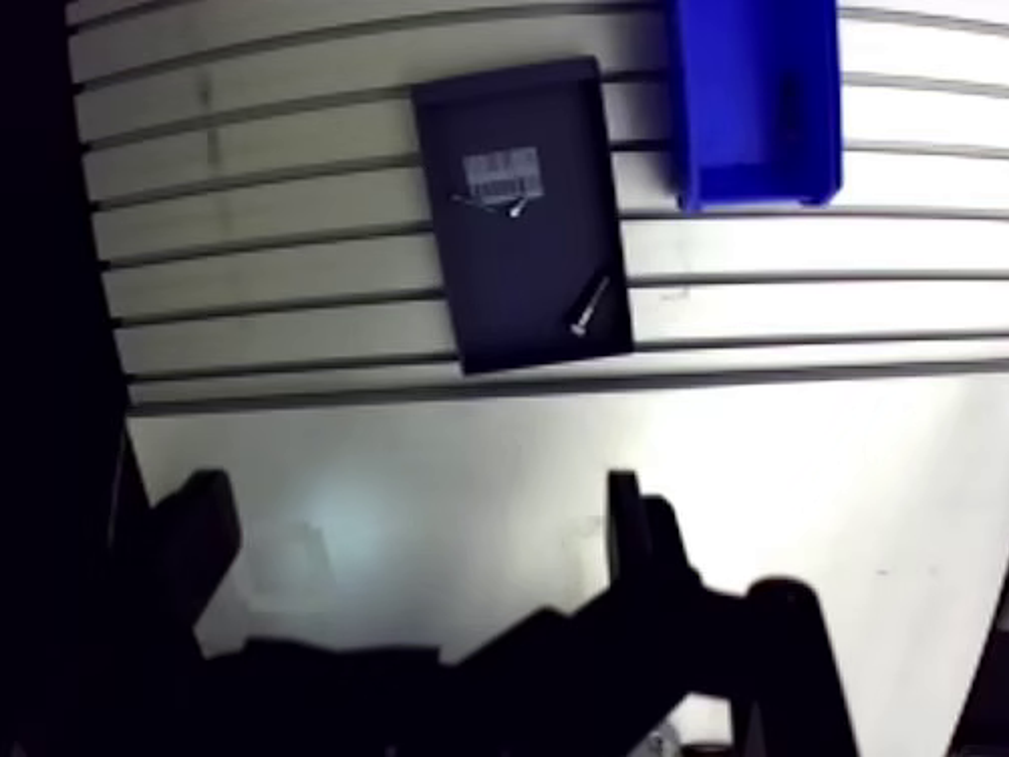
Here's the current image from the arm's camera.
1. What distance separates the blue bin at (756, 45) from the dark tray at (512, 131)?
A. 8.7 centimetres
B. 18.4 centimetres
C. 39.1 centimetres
B
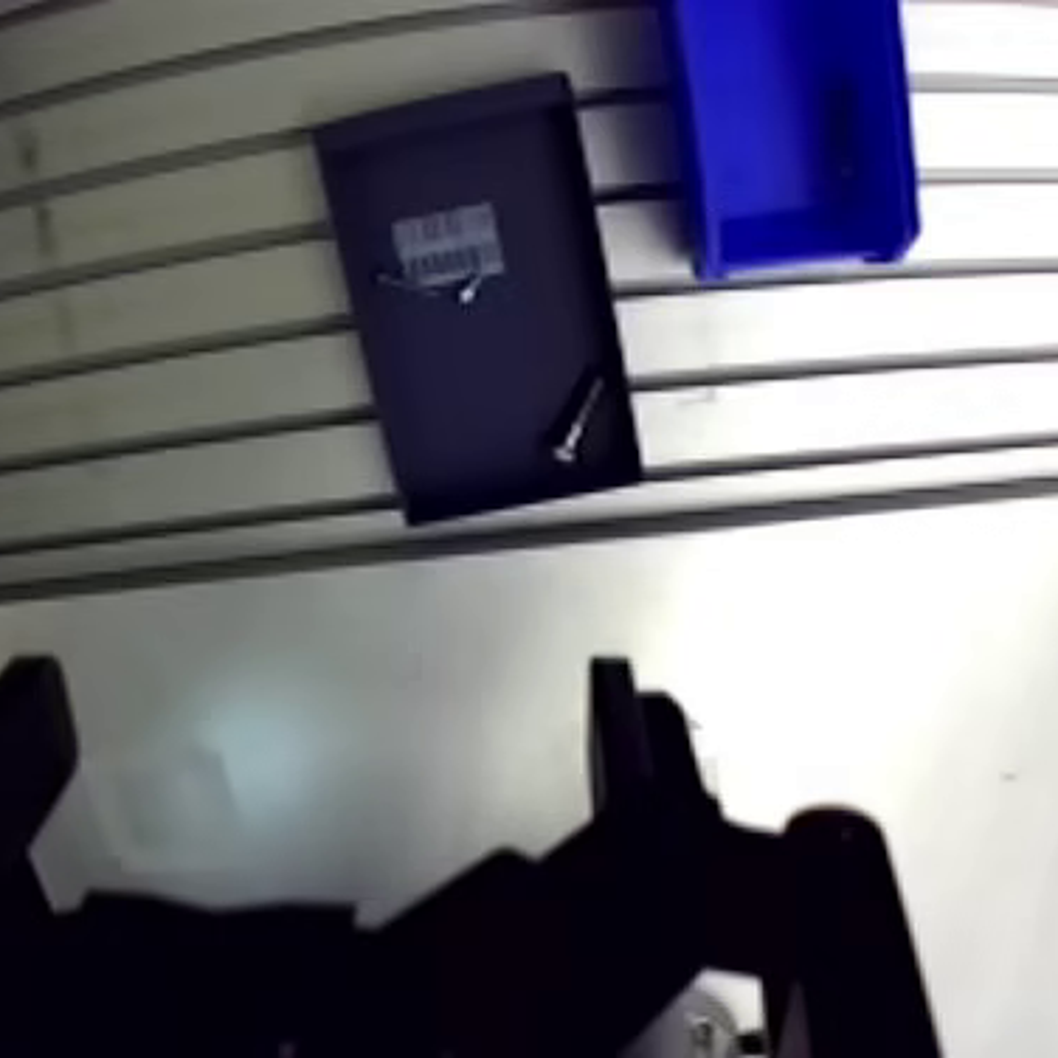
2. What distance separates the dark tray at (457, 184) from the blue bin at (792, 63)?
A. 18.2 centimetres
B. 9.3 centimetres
A
